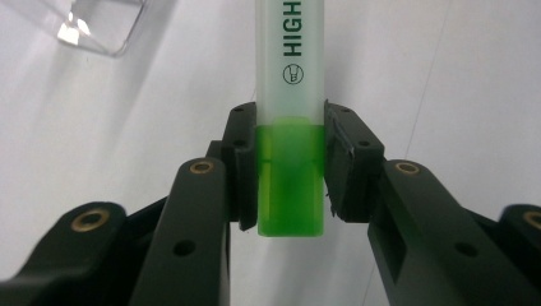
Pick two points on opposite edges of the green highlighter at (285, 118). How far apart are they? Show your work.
Real span: about 2.2 cm
Edges: (256, 118), (322, 118)
Apparent span = 322 - 256 = 66 px
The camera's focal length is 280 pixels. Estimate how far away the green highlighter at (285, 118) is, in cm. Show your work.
Depth = focal length * real span / apparent span = 280 * 2.2 / 66 = 9.3 cm
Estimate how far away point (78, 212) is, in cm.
6.4
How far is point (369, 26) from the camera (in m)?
0.166
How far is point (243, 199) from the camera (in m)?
0.083
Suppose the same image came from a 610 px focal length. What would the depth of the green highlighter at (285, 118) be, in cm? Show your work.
Depth = focal length * real span / apparent span = 610 * 2.2 / 66 = 20.3 cm
